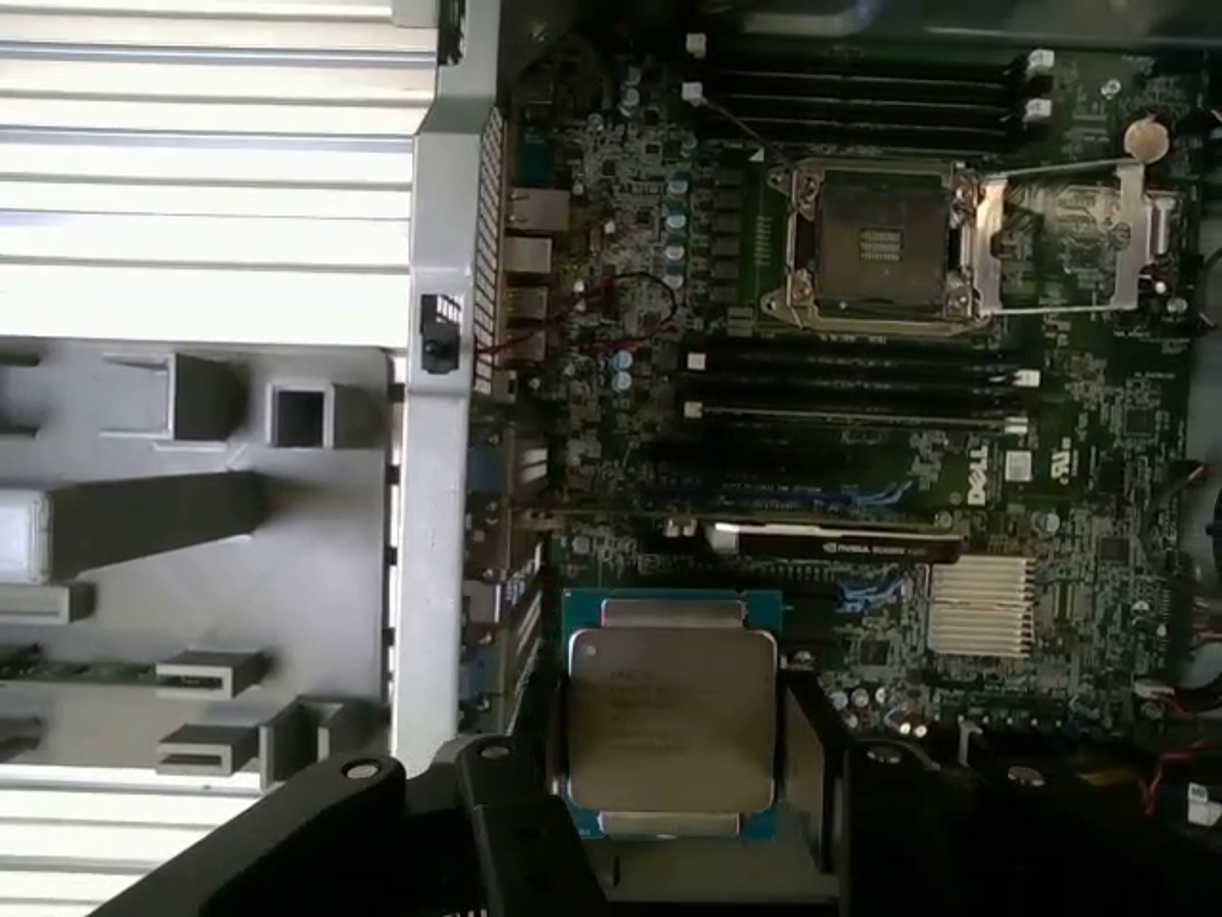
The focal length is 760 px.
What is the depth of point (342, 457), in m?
0.359
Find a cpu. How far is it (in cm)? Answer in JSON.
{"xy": [673, 713], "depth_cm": 15.6}
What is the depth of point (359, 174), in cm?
35.9
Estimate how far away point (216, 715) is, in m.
0.362
